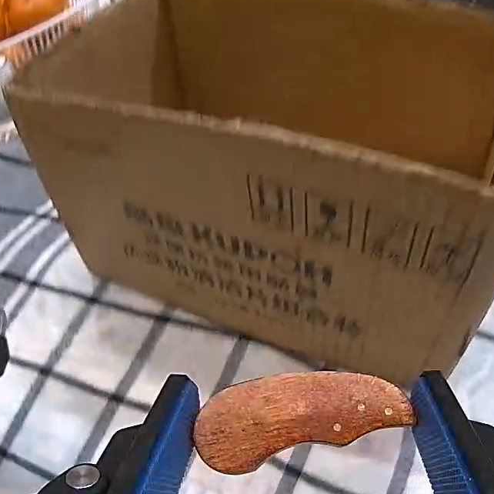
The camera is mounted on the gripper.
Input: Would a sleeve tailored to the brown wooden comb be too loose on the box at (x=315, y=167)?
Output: no
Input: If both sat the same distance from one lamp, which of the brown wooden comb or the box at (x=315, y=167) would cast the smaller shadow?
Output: the brown wooden comb
